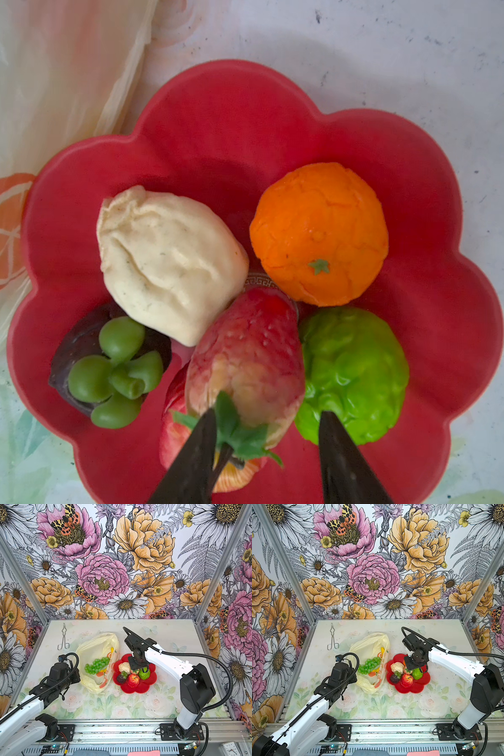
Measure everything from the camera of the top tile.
Q: Could you tell me the side and height adjustment to line the gripper up with the red plate near (440, 219)? Don't use digits.
A: Right nine centimetres and up four centimetres.
Q: What is the forward (approach-axis) distance from the jaw tips to the red plate near (440, 219)? Don't use digits.
A: Seven centimetres.
